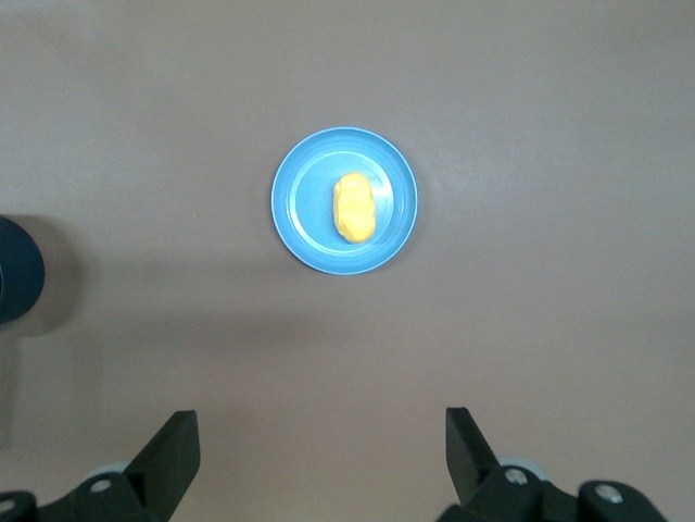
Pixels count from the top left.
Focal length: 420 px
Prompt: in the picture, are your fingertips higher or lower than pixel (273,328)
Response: Lower

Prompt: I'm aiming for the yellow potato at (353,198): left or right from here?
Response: Right

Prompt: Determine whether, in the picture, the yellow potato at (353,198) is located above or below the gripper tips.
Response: Above

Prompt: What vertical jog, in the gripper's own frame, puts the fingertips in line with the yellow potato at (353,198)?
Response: Up 3.8 inches

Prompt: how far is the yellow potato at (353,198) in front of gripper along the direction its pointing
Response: 15.1 inches

